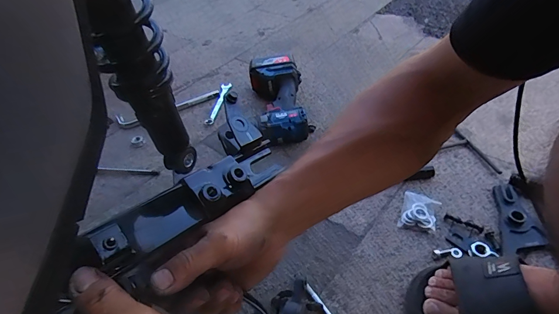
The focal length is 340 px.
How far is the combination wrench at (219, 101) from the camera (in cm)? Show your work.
Opposite edges: (228, 83), (206, 125)
Actual size across the line of sight ≈ 11.7 cm
Size in pixels = sqrt((228 - 206)^2 + (125 - 83)^2) = 47 px
Distance = focal length * actual size / size in pixels = 340 * 11.7 / 47 = 84.6 cm
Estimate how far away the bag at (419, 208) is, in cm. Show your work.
Opposite edges: (400, 212), (436, 220)
Actual size across the line of sight ≈ 6.1 cm
Size in pixels = sqrt((436 - 400)^2 + (220 - 212)^2) = 37 px
Distance = focal length * actual size / size in pixels = 340 * 6.1 / 37 = 56.1 cm
